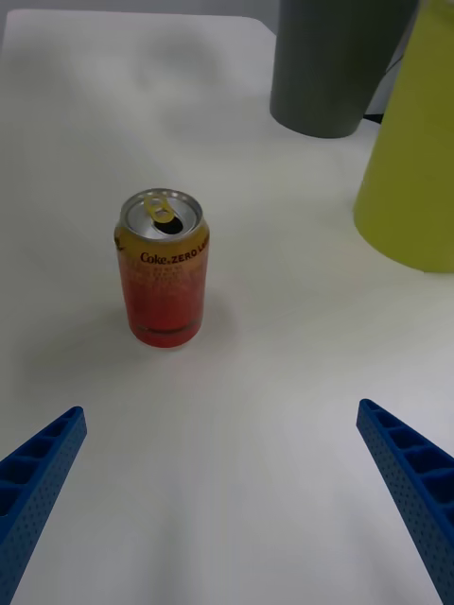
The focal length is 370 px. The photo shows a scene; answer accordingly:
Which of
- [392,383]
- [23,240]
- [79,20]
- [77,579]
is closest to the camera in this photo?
[77,579]

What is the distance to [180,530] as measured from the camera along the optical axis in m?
0.24

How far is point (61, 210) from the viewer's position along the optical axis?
0.42 meters

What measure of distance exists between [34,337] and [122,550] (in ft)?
0.59

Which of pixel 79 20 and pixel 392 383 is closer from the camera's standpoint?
pixel 392 383

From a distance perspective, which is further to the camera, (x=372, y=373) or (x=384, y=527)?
(x=372, y=373)

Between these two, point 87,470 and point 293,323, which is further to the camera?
point 293,323

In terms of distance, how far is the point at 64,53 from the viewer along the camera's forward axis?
2.331 feet

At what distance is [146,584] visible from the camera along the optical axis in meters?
0.21

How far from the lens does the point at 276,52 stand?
592mm

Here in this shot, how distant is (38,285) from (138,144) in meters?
0.29

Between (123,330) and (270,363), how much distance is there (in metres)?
0.13

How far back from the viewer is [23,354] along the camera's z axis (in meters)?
0.30

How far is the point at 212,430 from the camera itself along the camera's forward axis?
282 millimetres

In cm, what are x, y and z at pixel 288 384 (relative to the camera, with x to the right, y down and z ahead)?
(5.6, 6.7, 31.8)

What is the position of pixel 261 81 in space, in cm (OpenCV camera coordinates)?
(7.8, -45.2, 74.3)

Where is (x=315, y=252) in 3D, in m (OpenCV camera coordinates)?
(0.107, -0.061, 0.431)

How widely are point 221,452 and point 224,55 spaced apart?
0.86 meters

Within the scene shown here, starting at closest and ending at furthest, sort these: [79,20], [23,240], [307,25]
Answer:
[23,240], [307,25], [79,20]

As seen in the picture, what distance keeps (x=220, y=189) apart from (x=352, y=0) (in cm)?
28.6

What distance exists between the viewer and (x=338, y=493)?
0.873 ft

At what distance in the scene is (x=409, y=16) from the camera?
0.49 m

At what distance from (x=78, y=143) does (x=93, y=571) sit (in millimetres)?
503
